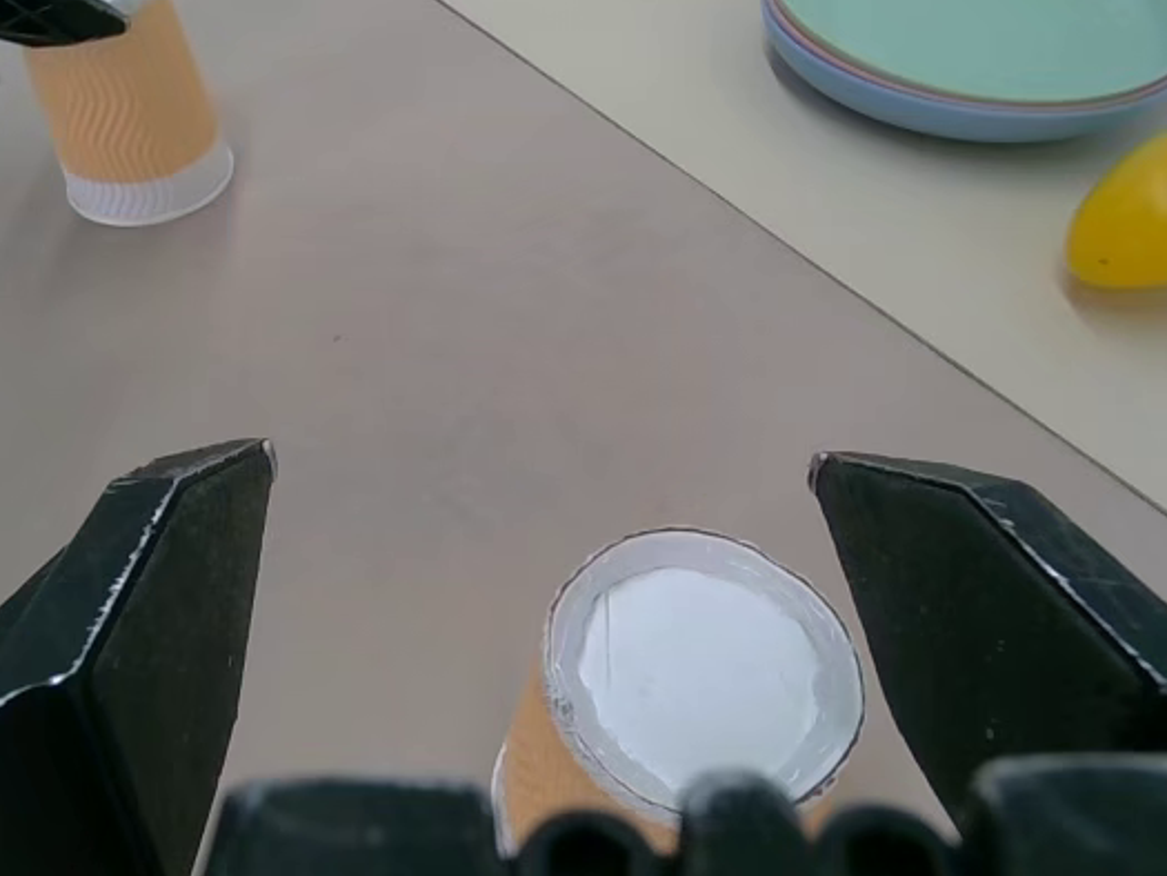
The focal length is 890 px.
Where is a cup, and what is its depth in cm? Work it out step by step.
Position in the image: (145, 156)
Edges: (44, 111), (194, 61)
Apparent size = sqrt((194 - 44)^2 + (111 - 61)^2) = 158 px
Real size: about 6.0 cm
Depth = focal length * real size / apparent size = 890 * 6.0 / 158 = 33.8 cm
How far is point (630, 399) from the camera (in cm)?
30.1
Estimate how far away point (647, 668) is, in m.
0.148
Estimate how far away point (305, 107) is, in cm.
42.4
